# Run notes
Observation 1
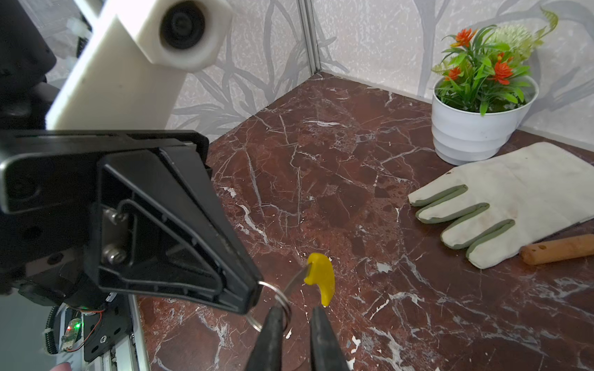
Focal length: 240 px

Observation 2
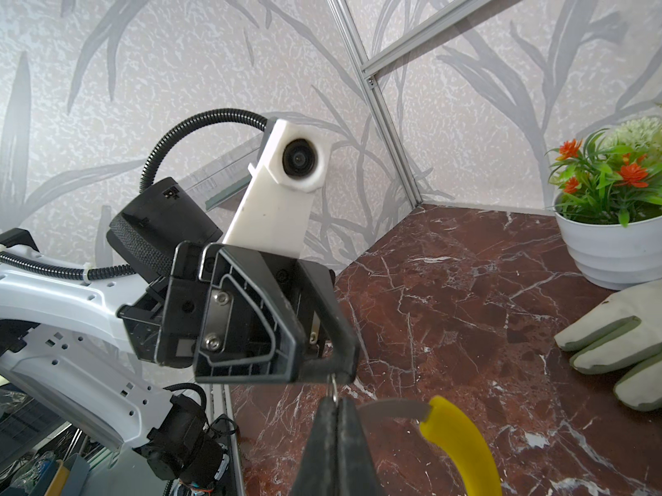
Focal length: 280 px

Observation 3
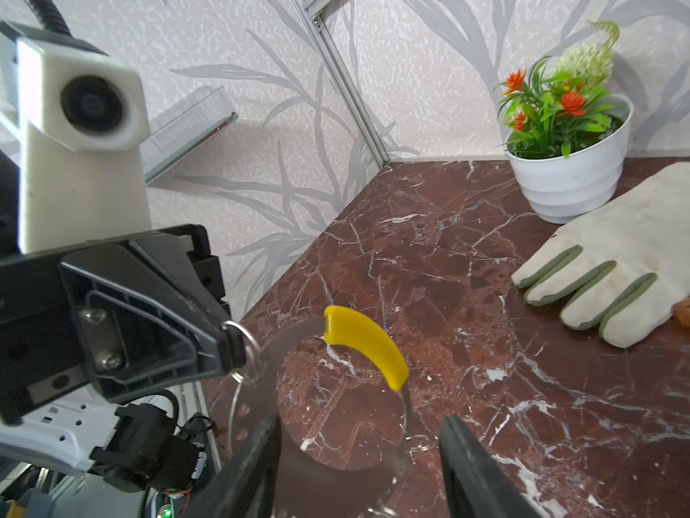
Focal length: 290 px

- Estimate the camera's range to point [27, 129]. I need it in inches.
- Its depth is about 4.5 inches.
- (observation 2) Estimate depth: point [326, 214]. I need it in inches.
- Looks like 32.5 inches.
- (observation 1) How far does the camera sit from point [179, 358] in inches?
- I'd estimate 13.2 inches.
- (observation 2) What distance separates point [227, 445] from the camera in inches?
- 19.7 inches or so.
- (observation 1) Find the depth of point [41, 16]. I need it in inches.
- Its depth is about 16.9 inches.
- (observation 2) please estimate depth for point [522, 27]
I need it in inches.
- It's about 17.9 inches away.
